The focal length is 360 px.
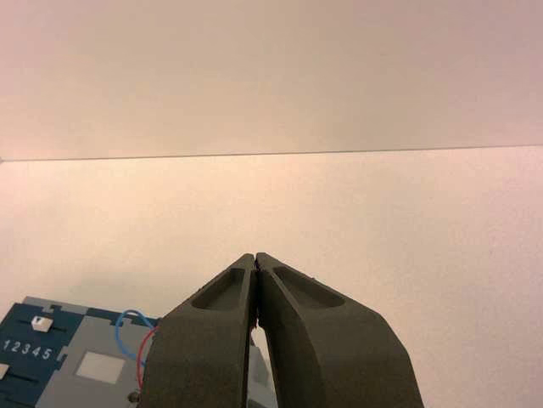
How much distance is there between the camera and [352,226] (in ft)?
1.82

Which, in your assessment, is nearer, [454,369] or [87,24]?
[454,369]

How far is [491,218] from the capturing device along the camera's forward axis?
535mm

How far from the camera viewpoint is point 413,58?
0.55 meters

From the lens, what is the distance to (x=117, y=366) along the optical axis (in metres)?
0.35

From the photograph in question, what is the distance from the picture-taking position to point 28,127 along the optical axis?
2.452ft

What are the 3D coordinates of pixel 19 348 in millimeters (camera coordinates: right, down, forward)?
(-283, 163, 376)

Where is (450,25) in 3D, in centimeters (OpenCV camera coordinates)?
(24.3, -24.4, 51.4)

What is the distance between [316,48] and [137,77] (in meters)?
0.32

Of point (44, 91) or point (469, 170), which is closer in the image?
point (469, 170)

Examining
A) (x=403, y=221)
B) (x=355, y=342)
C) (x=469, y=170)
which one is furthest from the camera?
(x=469, y=170)

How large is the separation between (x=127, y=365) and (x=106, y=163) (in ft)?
1.74

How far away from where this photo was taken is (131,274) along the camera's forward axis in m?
0.54

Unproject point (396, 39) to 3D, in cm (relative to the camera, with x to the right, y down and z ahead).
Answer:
(17.8, -23.6, 53.4)

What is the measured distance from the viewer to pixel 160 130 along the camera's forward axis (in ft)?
2.32

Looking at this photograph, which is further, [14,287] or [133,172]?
[133,172]

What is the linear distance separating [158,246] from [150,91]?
0.29 meters

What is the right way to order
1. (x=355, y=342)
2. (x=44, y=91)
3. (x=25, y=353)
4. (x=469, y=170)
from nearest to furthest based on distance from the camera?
1. (x=355, y=342)
2. (x=25, y=353)
3. (x=469, y=170)
4. (x=44, y=91)

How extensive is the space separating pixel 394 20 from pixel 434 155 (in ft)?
0.78

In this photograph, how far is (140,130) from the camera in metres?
0.71

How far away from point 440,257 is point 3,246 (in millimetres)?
733

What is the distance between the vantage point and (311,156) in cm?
68.3

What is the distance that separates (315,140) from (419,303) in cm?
33.8
